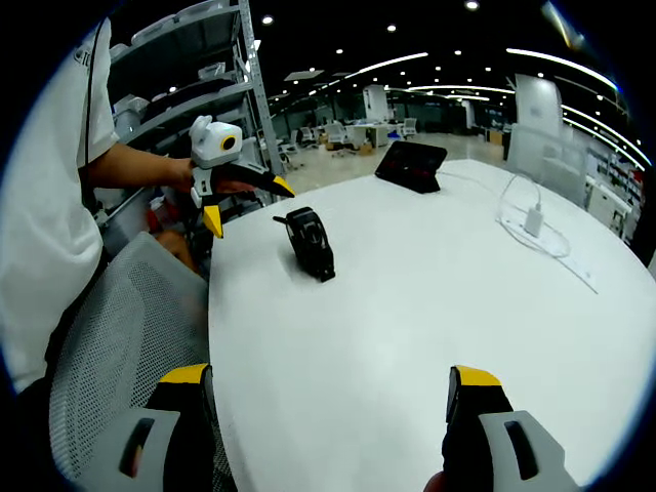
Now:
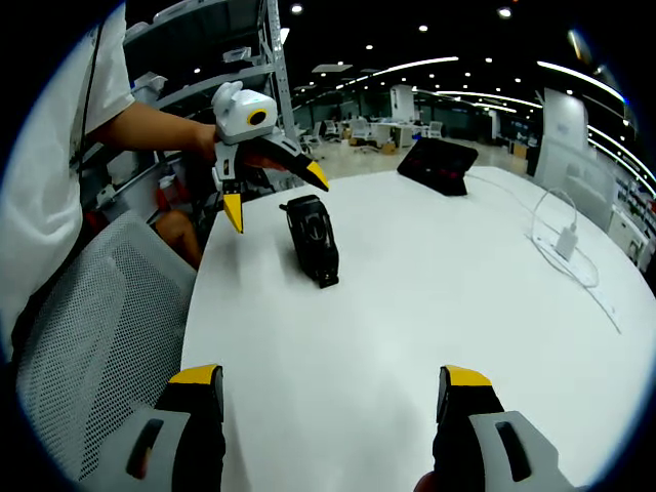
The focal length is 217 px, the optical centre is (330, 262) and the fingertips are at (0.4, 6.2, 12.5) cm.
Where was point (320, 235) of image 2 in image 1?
[317, 239]
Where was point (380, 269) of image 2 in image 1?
[368, 262]
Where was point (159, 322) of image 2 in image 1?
[181, 330]
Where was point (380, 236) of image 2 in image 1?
[366, 235]
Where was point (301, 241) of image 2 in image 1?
[302, 245]
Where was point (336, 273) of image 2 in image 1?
[333, 269]
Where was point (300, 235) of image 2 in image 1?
[301, 240]
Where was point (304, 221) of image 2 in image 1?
[304, 229]
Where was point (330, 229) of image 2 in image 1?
[324, 233]
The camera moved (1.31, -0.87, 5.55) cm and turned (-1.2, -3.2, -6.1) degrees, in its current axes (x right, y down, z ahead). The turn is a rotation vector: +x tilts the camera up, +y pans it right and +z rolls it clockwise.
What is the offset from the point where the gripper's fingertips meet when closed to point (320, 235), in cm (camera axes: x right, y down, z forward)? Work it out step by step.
In image 1: (317, 239)
Lens distortion: small
Corrected for the turn = (317, 239) rotated by (1.2, 3.2, 6.1) degrees = (332, 234)
Parallax in x = 332 - 320 = 12 px
Pixels from centre = 332 - 330 = 2 px
Depth = (focal length * move right - pixels from centre * move ahead) / parallax = (217 * 1.31 - 2 * 5.55) / 12 = (284.27 - 11.1) / 12 = 273.17 / 12 = 22.8 cm
Right of the camera = (x - centre x) * depth / focal length = (320 - 330) * 22.8 / 217 = -1.1 cm
Down from the camera = (y - centre y) * depth / focal length = (235 - 262) * 22.8 / 217 = -2.8 cm
From the fingertips = (right, down, depth) - fingertips = (-1.1, -2.8, 22.8) - (0.4, 6.2, 12.5) = (-1.5, -9.0, 10.3) cm
Between the fingers? no
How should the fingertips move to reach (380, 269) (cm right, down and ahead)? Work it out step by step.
In image 1: (368, 262)
Lens distortion: small
Corrected for the turn = (368, 262) rotated by (1.2, 3.2, 6.1) degrees = (381, 262)
Parallax in y = 262 - 269 = -7 px, too small to triangulate
Depth ~ 26.6 cm
Right of the camera = (x - centre x) * depth / focal length = (380 - 330) * 26.6 / 217 = 6.1 cm
Down from the camera = (y - centre y) * depth / focal length = (269 - 262) * 26.6 / 217 = 0.9 cm
From the fingertips = (right, down, depth) - fingertips = (6.1, 0.9, 26.6) - (0.4, 6.2, 12.5) = (5.7, -5.3, 14.1) cm
Between the fingers? no
